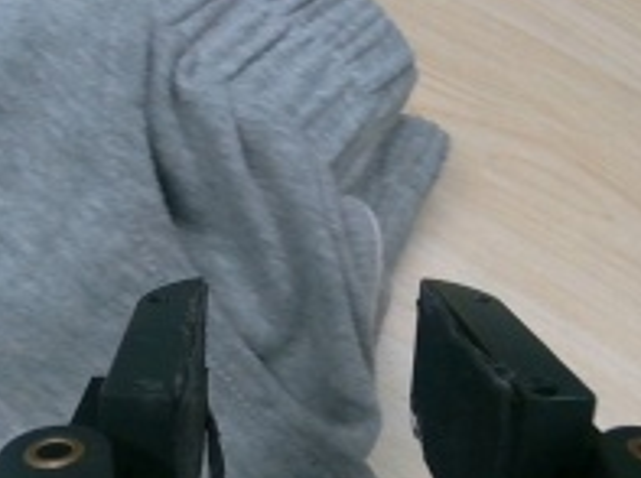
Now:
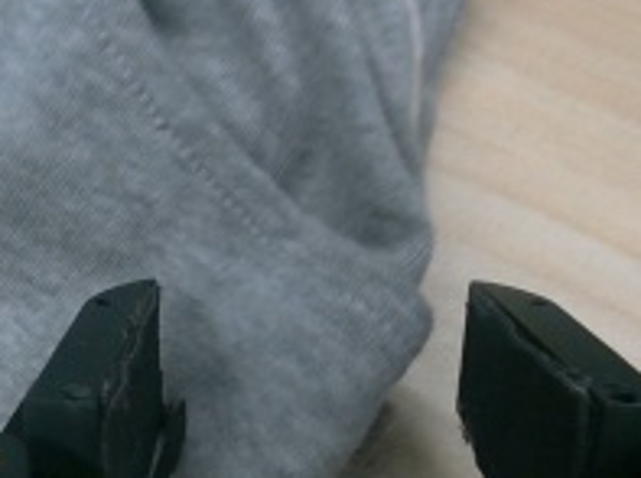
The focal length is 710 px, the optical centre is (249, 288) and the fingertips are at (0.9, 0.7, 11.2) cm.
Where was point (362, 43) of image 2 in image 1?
[342, 272]
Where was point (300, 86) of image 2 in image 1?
[291, 291]
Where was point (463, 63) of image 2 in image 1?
[418, 247]
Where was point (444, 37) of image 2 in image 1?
[402, 235]
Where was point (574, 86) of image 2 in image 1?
[504, 273]
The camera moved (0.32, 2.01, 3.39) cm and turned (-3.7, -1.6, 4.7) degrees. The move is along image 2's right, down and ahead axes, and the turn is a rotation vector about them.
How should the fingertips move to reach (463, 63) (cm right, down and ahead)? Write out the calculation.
In image 1: (418, 247)
Lens distortion: small
Corrected for the turn = (418, 247) rotated by (3.7, 1.6, -4.7) degrees = (434, 186)
Shift in y = 186 - 63 = 123 px
Pixels from centre = 186 - 288 = -102 px
Depth = (focal length × move down - pixels from centre × move ahead) / shift = (710 × 2.01 - (-102) × 3.39) / 123 = (1427.1 - (-345.78)) / 123 = 1772.88 / 123 = 14.4 cm
Right of the camera = (x - centre x) × depth / focal length = (463 - 249) × 14.4 / 710 = 4.3 cm
Down from the camera = (y - centre y) × depth / focal length = (63 - 288) × 14.4 / 710 = -4.6 cm
Offset = (right, down, depth) - fingertips = (4.3, -4.6, 14.4) - (0.9, 0.7, 11.2) = (3.4, -5.3, 3.2) cm
Between the fingers? no
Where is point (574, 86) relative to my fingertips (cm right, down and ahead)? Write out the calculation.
In image 1: (504, 273)
Lens distortion: small
Corrected for the turn = (504, 273) rotated by (3.7, 1.6, -4.7) degrees = (524, 205)
Shift in y = 205 - 86 = 119 px
Pixels from centre = 205 - 288 = -83 px
Depth = (focal length × move down - pixels from centre × move ahead) / shift = (710 × 2.01 - (-83) × 3.39) / 119 = (1427.1 - (-281.37)) / 119 = 1708.47 / 119 = 14.4 cm
Right of the camera = (x - centre x) × depth / focal length = (574 - 249) × 14.4 / 710 = 6.6 cm
Down from the camera = (y - centre y) × depth / focal length = (86 - 288) × 14.4 / 710 = -4.1 cm
Offset = (right, down, depth) - fingertips = (6.6, -4.1, 14.4) - (0.9, 0.7, 11.2) = (5.7, -4.8, 3.2) cm
Between the fingers? no
